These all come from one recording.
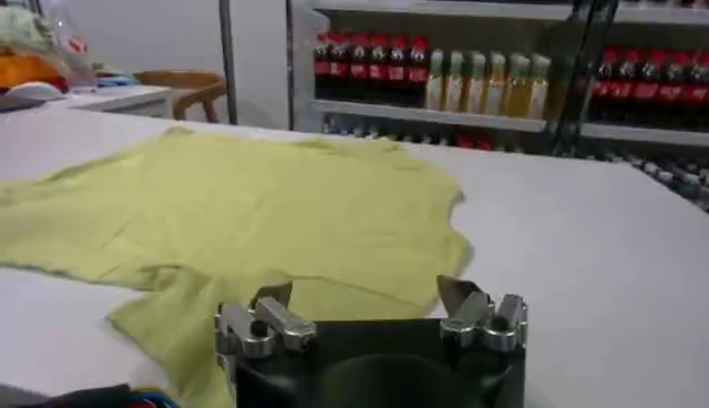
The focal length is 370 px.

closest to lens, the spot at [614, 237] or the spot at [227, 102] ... the spot at [614, 237]
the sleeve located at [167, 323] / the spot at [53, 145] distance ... 53.4 cm
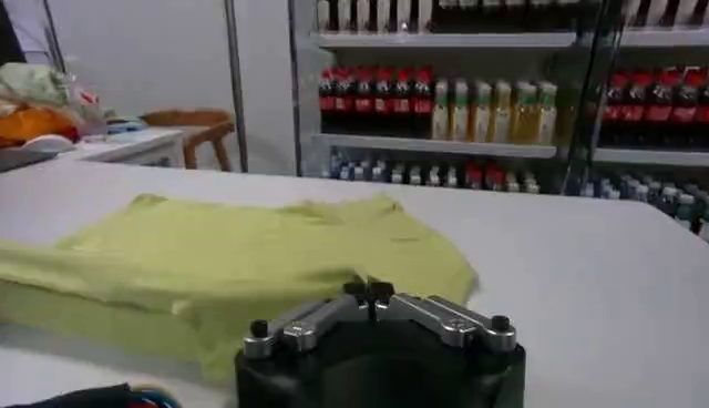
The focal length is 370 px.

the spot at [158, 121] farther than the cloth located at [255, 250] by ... 141.7 cm
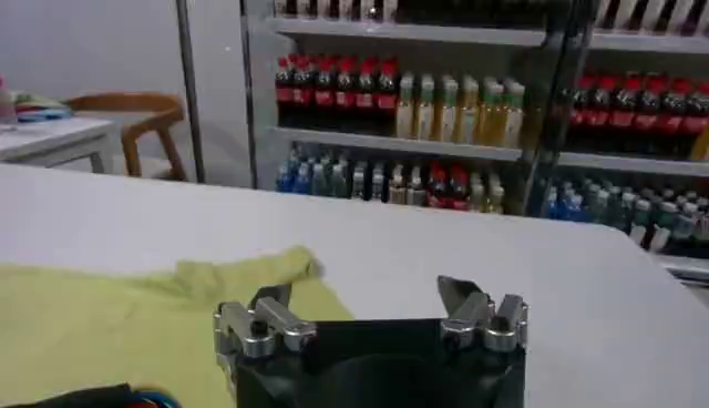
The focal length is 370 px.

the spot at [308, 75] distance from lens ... 126.9 cm
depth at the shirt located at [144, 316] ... 33.7 cm
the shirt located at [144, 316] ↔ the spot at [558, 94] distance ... 115.8 cm
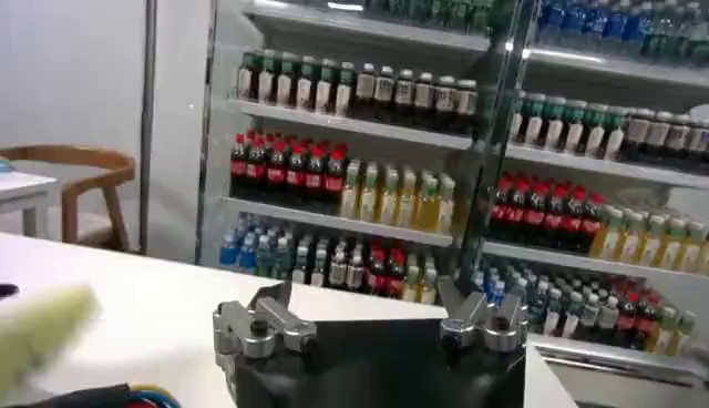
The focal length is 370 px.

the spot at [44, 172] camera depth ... 184.7 cm
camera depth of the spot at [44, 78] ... 192.6 cm
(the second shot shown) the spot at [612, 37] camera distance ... 103.7 cm
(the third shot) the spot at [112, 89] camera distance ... 201.8 cm
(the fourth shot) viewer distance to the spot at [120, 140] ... 195.7 cm
